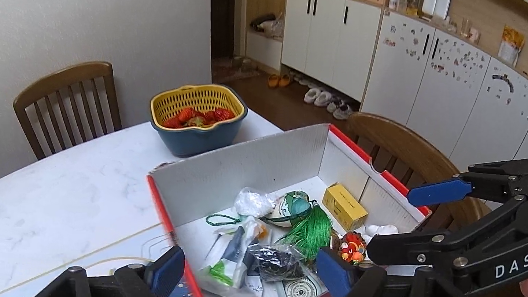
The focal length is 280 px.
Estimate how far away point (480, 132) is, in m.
1.240
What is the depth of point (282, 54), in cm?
243.8
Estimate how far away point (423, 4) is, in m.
1.356
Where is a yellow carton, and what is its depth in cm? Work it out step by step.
Location: (342, 205)
Edges: (327, 188), (360, 226)
Span in the image = sqrt((360 - 327)^2 + (226 - 188)^2) = 50 px
True span: about 7.5 cm
Distance = focal length * true span / span in the image = 280 * 7.5 / 50 = 42.0 cm
